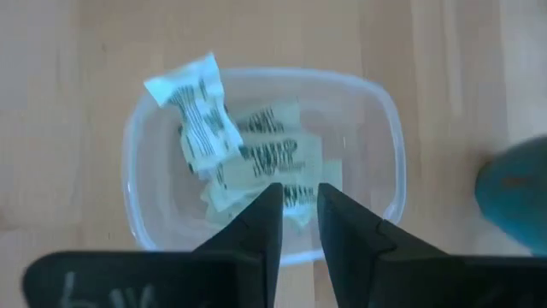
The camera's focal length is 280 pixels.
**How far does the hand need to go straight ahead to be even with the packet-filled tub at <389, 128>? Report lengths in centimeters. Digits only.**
11.0

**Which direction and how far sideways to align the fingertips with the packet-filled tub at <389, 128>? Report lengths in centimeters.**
right 7.7

